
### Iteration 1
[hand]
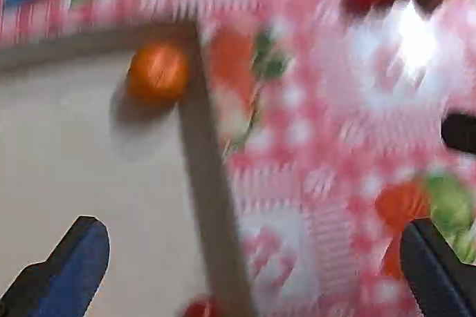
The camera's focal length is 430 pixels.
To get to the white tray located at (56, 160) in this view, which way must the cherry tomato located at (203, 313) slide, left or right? left

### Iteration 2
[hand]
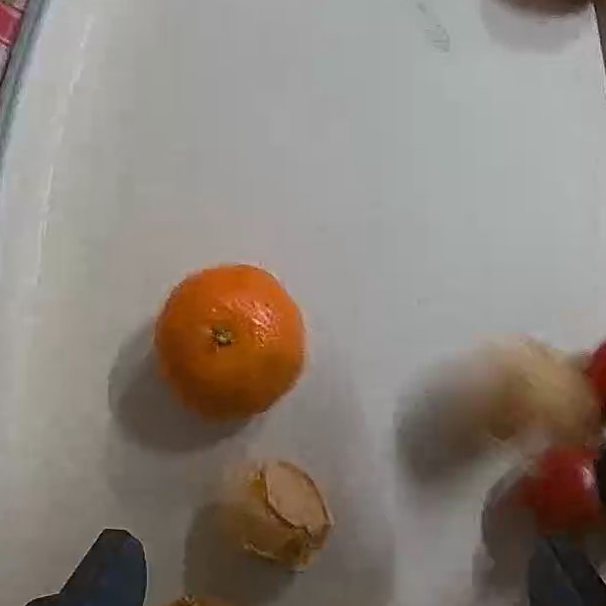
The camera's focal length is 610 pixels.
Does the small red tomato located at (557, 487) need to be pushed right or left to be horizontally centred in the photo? left
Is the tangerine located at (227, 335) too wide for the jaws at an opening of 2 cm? yes
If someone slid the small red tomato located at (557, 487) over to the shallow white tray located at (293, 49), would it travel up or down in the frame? up
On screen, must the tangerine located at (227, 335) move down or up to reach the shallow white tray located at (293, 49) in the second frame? up
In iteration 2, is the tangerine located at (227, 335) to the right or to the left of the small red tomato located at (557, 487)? left
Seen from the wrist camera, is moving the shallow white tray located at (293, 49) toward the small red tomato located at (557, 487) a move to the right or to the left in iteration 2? right
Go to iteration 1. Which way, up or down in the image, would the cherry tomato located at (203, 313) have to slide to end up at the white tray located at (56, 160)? up
